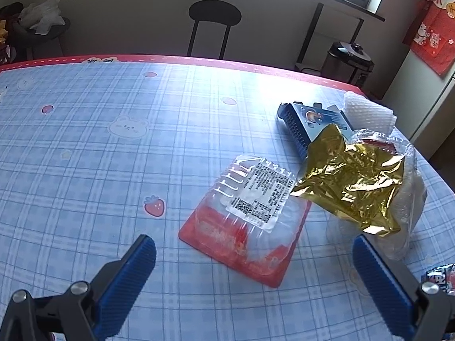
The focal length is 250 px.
The camera sees the fridge at a depth of 1325mm.
The real width of the label near [260, 202] is roughly 48mm.
The black stool near [213, 11] has a depth from the camera of 942mm.
